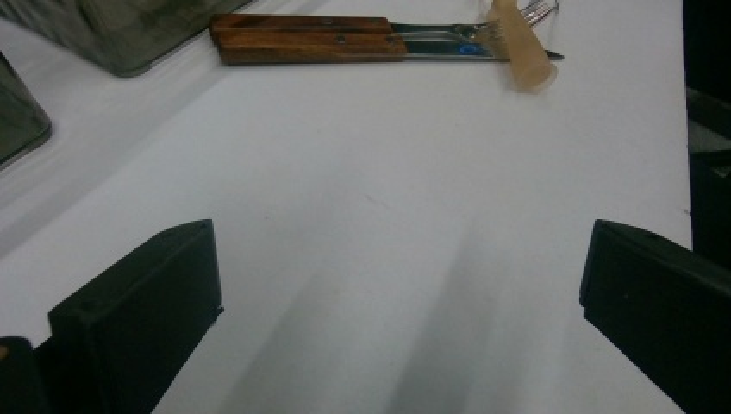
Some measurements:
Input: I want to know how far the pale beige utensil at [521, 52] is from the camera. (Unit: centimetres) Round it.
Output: 21 cm
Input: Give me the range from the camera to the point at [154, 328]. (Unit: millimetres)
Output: 66 mm
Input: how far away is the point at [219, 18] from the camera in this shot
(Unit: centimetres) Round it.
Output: 19 cm
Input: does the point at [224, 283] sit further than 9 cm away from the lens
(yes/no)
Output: yes
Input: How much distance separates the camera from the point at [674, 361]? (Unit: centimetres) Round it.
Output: 6 cm
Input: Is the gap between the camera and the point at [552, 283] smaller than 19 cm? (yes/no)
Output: yes
